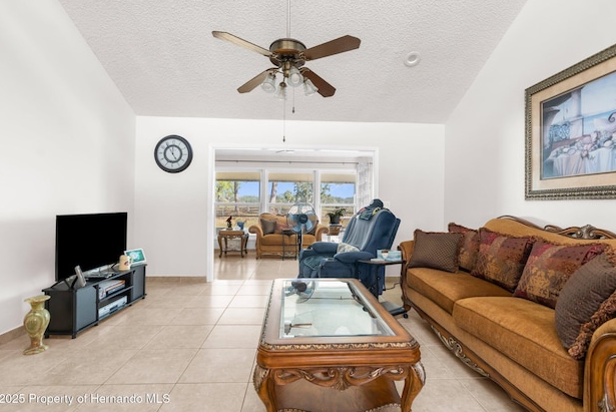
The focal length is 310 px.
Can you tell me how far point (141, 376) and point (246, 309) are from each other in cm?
133

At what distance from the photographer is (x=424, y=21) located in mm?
2844

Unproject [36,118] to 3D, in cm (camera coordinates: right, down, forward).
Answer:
(-220, -71, 253)

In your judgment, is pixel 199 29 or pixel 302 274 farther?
pixel 302 274

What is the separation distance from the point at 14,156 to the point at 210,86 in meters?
1.95

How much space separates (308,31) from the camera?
2.91 metres

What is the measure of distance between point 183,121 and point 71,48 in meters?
1.46

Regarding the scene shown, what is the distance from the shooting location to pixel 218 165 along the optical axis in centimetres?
750

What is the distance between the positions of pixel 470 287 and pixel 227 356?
1781 mm

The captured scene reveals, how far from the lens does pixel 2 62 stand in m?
2.22

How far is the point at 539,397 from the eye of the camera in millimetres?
1388

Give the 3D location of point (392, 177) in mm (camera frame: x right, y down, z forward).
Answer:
(1184, -394, 4385)

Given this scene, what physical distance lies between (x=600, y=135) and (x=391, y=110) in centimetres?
233

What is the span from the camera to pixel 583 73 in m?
2.17

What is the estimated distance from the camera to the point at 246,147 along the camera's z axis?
14.1 feet

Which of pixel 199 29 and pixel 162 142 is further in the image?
pixel 162 142

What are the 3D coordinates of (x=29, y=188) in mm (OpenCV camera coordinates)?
(-2208, -135, 2482)

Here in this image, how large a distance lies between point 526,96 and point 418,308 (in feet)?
6.83

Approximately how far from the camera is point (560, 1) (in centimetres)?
240

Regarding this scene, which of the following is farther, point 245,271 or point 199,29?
point 245,271

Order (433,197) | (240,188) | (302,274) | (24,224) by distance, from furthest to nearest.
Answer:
(240,188) → (433,197) → (302,274) → (24,224)

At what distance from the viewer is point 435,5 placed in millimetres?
2704

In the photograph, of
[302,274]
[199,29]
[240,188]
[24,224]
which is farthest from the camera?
[240,188]
